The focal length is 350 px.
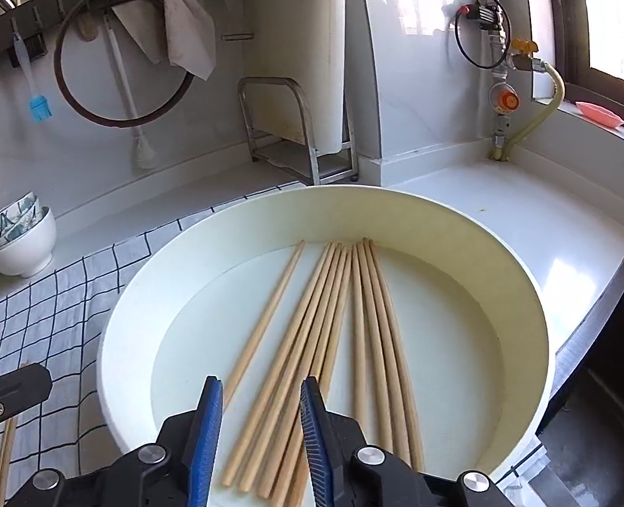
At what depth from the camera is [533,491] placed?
150 millimetres

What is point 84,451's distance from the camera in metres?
0.19

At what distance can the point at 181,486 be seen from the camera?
0.06 meters

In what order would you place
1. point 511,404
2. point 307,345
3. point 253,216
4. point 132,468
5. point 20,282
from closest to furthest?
point 132,468 < point 511,404 < point 307,345 < point 253,216 < point 20,282

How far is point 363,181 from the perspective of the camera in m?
0.52

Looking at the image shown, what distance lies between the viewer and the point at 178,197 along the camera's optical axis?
1.813ft

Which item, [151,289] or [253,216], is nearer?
[151,289]

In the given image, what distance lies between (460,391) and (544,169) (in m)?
0.53

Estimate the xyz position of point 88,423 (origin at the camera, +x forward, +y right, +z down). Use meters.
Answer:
(0.207, -0.173, 0.129)

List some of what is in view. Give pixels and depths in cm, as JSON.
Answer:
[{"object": "cream round basin", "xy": [520, 286], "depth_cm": 20.8}]

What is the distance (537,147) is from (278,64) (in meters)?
0.46

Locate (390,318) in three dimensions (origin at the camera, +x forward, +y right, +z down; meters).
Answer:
(0.246, 0.058, 0.045)

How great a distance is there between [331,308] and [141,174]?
0.47 m

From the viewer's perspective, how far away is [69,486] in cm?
5.1

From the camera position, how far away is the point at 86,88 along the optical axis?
1.435 feet

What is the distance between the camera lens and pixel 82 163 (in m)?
0.49

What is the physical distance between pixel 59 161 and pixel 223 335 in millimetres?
469

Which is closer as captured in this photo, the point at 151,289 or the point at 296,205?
the point at 151,289
